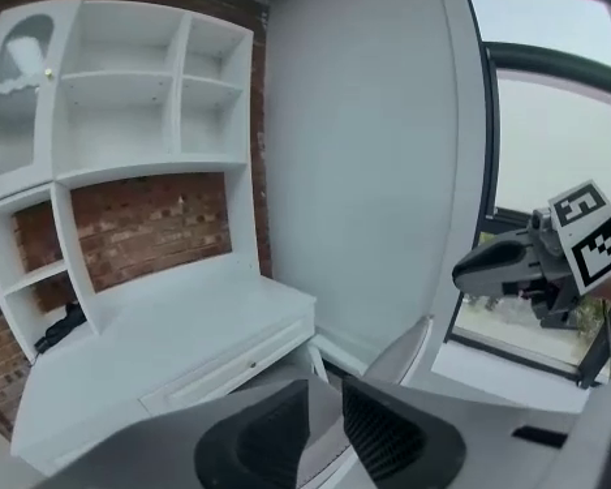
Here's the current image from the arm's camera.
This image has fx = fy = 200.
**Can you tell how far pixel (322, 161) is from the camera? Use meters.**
0.945 m

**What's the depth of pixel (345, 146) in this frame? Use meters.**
0.844 m

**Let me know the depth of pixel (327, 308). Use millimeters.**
1089 mm

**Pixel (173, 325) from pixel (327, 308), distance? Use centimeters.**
79.5 cm

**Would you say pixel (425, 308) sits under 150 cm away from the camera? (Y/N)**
Y

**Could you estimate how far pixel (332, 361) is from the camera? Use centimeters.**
112.6 cm

